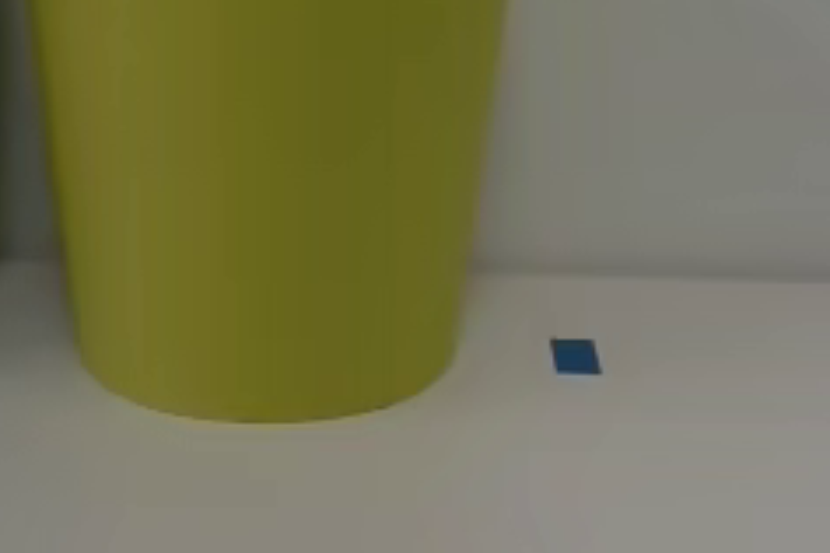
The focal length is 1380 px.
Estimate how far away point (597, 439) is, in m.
0.511
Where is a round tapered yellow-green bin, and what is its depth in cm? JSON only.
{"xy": [264, 78], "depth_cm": 45.6}
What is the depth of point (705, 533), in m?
0.446
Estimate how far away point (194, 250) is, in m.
0.487
